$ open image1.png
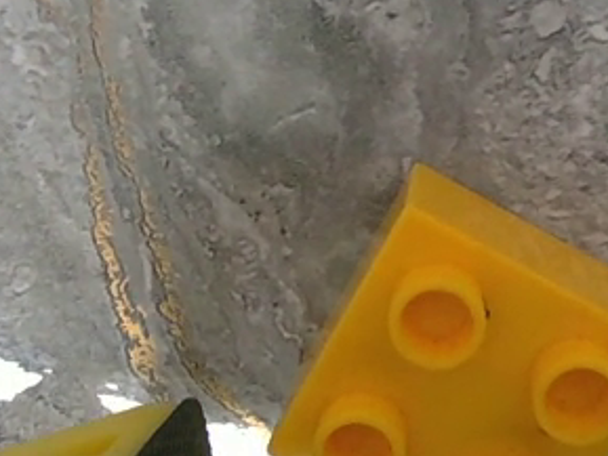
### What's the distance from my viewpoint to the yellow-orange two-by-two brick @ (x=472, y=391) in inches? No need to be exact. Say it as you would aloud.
three inches

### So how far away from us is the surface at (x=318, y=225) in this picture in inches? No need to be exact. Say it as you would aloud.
four inches

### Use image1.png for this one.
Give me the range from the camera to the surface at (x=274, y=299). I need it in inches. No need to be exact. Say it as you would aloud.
four inches

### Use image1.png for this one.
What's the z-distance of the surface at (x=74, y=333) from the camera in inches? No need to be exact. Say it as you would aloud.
four inches

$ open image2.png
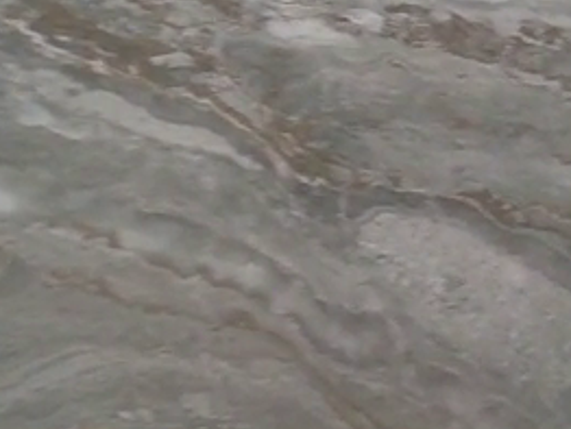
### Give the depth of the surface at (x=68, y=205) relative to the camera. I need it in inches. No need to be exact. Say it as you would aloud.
twelve inches

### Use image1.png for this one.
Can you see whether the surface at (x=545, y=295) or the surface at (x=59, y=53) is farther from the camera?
the surface at (x=59, y=53)

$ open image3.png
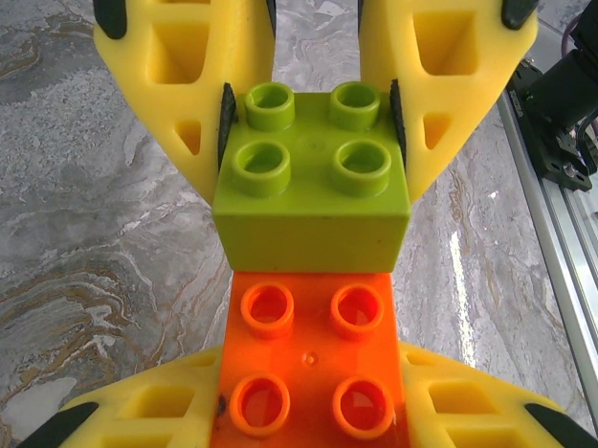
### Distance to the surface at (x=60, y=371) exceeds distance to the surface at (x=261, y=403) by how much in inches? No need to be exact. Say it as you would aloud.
three inches

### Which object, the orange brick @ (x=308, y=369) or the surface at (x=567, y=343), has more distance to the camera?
the surface at (x=567, y=343)

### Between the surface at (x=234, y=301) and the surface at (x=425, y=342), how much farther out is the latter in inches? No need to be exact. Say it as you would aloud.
five inches

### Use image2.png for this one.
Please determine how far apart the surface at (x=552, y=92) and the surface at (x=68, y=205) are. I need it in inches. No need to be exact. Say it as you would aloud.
nine inches

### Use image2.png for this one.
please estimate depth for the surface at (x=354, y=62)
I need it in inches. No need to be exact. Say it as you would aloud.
fifteen inches

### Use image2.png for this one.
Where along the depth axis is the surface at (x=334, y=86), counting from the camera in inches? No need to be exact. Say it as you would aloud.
fourteen inches

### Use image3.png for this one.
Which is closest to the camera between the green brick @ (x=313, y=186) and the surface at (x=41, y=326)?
the green brick @ (x=313, y=186)

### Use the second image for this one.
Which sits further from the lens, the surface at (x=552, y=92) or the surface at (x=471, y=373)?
the surface at (x=552, y=92)

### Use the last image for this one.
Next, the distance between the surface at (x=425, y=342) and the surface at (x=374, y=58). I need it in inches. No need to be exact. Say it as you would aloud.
seven inches

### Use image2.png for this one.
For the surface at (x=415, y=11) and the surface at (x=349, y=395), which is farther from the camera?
the surface at (x=415, y=11)

